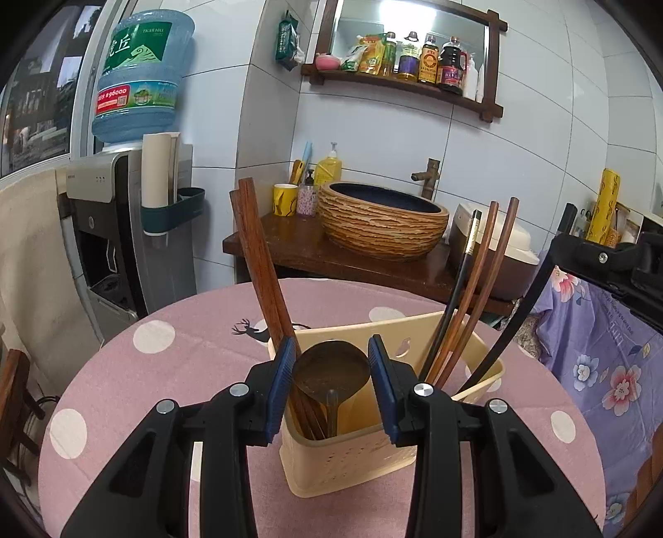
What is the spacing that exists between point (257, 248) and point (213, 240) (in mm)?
682

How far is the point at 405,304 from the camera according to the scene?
47.2 centimetres

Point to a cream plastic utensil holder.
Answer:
(352, 451)

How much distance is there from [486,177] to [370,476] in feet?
3.360

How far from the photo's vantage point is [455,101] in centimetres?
67.0

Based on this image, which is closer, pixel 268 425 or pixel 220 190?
pixel 268 425

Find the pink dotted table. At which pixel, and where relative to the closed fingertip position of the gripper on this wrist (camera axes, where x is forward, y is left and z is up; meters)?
(187,344), offset (0.168, 0.197, -0.056)

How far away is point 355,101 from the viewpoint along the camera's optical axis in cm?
78.3

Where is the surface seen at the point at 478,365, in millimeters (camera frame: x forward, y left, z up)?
(151, -104, -62)

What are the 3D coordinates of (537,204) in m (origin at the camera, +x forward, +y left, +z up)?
(0.786, -0.877, 0.314)

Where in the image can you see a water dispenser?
(137,195)

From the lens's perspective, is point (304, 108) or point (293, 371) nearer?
point (293, 371)

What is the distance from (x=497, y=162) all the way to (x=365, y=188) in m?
0.555

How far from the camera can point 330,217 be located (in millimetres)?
622

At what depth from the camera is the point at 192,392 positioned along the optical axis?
23.7cm

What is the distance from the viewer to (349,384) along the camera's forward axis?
4.66 inches

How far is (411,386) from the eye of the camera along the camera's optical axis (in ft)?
0.265

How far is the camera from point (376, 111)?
2.582ft

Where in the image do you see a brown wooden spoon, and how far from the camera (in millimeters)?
(332,368), 120 millimeters

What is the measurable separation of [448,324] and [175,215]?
57.5 cm

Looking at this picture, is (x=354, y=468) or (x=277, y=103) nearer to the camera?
(x=354, y=468)
